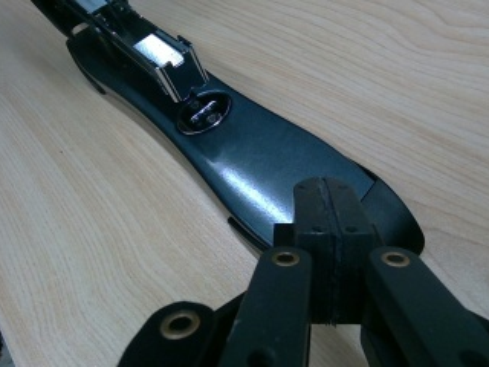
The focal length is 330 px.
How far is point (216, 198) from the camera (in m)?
0.145
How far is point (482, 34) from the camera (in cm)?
17.4
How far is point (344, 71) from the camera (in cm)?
17.6
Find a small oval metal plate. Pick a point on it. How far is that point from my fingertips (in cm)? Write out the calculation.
Where the fingertips would meet: at (319, 202), depth ~ 11.2 cm
Small oval metal plate: at (207, 109), depth ~ 15.3 cm
Forward = object depth - fingertip depth = 15.3 - 11.2 = 4.1 cm
Right of the fingertips ~ -4.8 cm
Down from the fingertips ~ -4.0 cm
Straight-line distance = sqrt(forward**2 + right**2 + down**2) = sqrt(4.1**2 + (-4.8)**2 + (-4.0)**2) = 7.5 cm
